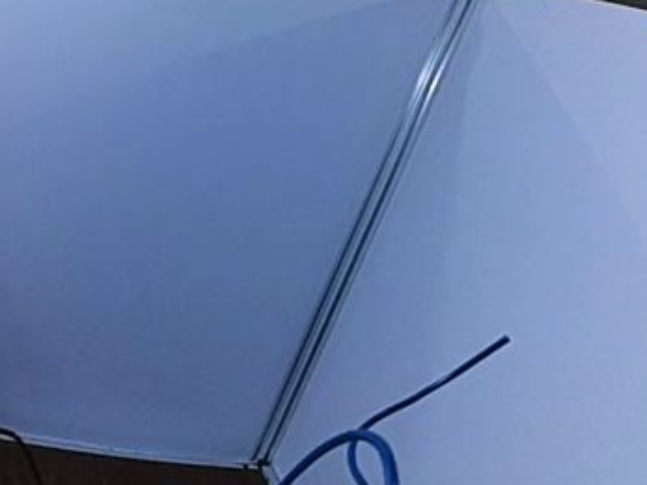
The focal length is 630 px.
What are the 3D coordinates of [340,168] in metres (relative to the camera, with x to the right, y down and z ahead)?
(0.026, -0.116, 0.991)

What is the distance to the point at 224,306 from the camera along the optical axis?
101.8 cm

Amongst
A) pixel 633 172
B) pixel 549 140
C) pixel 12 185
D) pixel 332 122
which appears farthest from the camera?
pixel 332 122

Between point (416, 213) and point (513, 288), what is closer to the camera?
point (513, 288)

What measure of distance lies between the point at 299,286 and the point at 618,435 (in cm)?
59.7

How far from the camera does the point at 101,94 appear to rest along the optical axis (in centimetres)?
80.4

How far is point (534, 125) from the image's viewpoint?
2.533 ft

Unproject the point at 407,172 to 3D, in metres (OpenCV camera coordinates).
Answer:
(0.132, -0.110, 0.987)

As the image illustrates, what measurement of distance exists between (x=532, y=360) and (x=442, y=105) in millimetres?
432

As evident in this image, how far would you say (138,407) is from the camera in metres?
1.036

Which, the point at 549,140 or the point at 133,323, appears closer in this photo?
the point at 549,140

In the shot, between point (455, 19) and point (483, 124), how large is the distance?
0.665ft

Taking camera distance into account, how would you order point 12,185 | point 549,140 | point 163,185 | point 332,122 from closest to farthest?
point 549,140, point 12,185, point 163,185, point 332,122

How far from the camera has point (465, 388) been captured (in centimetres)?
78.4

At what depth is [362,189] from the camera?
1.023 metres

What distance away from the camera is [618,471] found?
1.866ft

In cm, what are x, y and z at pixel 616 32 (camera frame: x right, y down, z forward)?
(35.3, -25.1, 67.8)

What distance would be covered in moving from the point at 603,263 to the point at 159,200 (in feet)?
1.986

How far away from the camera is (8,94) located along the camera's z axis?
2.475 feet

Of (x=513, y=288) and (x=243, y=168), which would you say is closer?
(x=513, y=288)

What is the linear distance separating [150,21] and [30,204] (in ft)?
0.993

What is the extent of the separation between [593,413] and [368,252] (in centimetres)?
50.1

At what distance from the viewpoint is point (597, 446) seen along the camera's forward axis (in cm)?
59.6
